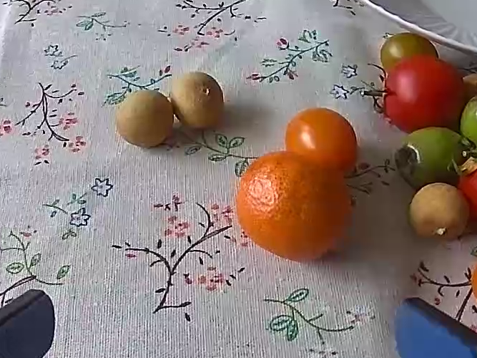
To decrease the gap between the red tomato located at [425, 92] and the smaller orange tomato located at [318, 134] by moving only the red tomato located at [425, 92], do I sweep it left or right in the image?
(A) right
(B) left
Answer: (B) left
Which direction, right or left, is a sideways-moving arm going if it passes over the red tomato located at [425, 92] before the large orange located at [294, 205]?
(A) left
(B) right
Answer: (A) left
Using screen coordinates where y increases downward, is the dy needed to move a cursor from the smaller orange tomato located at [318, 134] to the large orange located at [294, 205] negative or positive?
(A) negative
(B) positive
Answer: (B) positive
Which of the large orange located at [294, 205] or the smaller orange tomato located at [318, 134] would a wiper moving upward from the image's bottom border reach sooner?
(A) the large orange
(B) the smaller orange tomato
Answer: (A) the large orange
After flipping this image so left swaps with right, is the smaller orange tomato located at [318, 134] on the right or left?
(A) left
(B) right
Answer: (A) left
